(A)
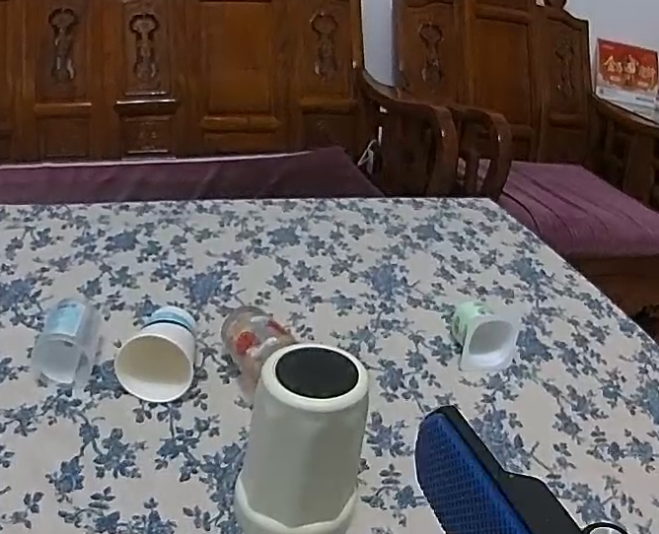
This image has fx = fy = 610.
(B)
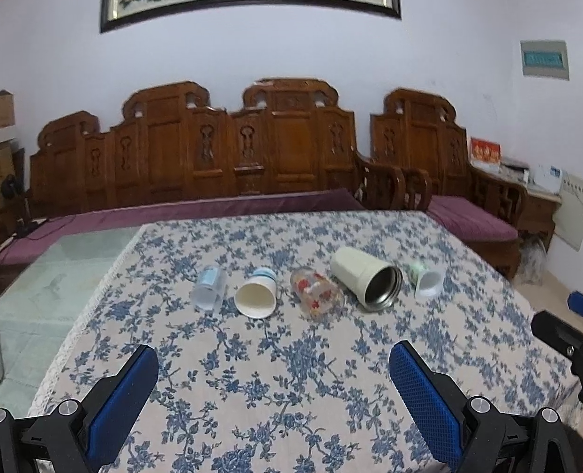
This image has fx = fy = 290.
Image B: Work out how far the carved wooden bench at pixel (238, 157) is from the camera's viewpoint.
Approximately 1.504 m.

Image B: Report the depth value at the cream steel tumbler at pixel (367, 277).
0.471 m.

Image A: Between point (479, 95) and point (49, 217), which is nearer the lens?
Point (49, 217), it seems.

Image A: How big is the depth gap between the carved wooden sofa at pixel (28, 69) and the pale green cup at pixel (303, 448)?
1.035 m more distance.

